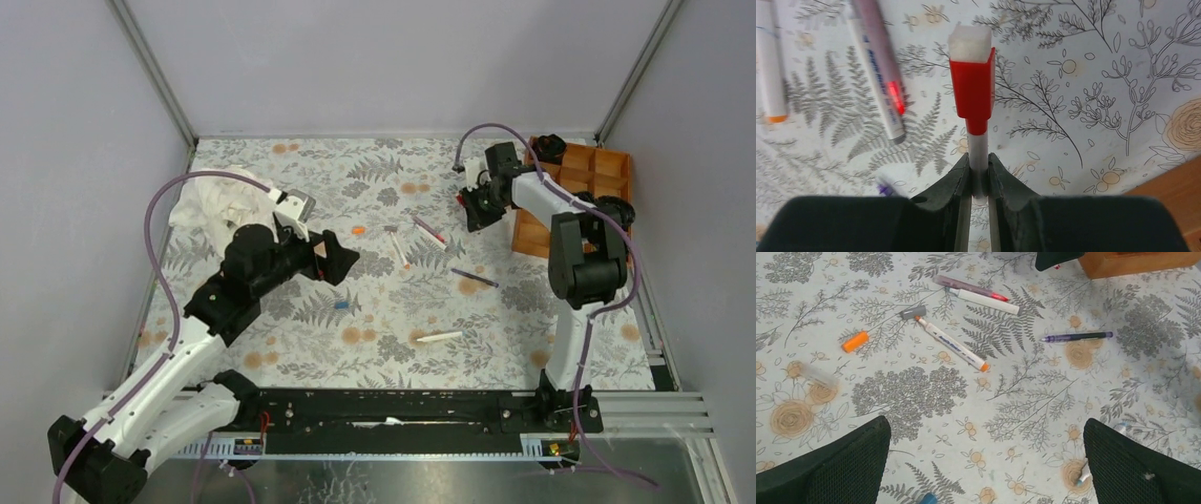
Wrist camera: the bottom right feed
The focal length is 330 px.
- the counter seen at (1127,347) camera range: 50 centimeters.
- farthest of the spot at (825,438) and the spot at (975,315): The spot at (975,315).
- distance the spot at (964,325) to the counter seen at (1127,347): 26 centimeters.
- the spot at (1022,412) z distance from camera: 41 centimeters.
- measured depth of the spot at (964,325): 44 centimeters.
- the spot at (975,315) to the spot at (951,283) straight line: 5 centimeters.
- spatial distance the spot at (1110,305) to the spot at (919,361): 32 centimeters.
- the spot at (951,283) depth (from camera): 45 centimeters.
